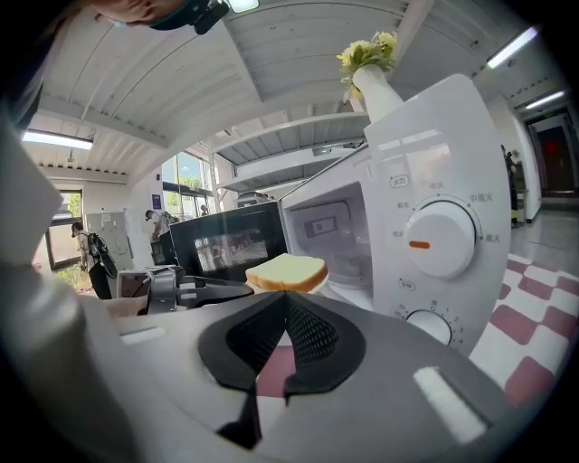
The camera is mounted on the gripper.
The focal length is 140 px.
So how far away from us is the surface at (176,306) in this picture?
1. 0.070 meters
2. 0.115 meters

2. 0.115 meters

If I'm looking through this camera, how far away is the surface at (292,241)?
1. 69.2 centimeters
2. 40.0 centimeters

2. 40.0 centimeters

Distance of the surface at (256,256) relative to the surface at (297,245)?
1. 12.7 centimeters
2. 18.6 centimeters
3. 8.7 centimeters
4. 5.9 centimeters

1. 12.7 centimeters

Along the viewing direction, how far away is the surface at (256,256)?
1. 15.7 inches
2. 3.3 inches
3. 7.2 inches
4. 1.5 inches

1. 15.7 inches

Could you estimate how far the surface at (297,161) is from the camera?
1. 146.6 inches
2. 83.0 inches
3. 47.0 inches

3. 47.0 inches

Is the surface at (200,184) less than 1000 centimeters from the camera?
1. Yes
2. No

1. Yes

